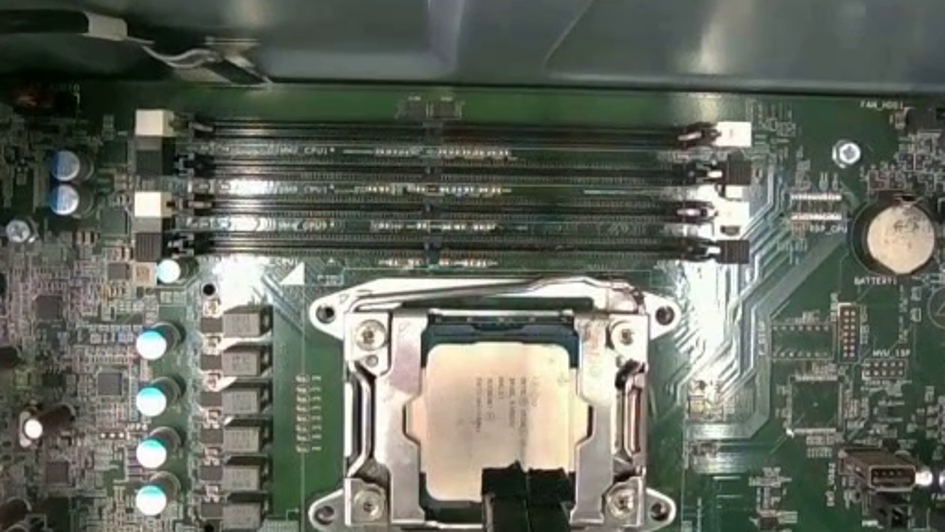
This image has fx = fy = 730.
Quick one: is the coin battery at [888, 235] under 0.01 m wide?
nope

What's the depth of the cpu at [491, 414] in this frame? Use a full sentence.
From the viewpoint of this photo, the cpu at [491, 414] is 0.199 m away.

